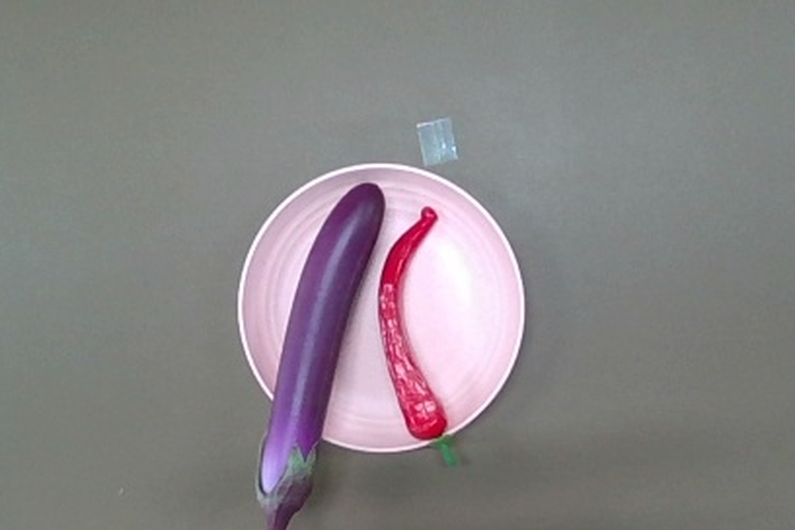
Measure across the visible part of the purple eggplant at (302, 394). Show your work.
Actual size ≈ 23.4 cm
Endpoints: (268, 525), (357, 186)
Size in pixels = √((357 - 268)² + (525 - 186)²) = 350 px
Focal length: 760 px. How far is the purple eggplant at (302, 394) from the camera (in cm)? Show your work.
Distance = focal length × actual size / size in pixels = 760 × 23.4 / 350 = 50.8 cm
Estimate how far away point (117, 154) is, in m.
0.546
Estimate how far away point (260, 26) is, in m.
0.531
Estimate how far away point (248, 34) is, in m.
0.532
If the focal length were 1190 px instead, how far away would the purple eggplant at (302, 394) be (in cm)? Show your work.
Distance = focal length × actual size / size in pixels = 1190 × 23.4 / 350 = 79.6 cm
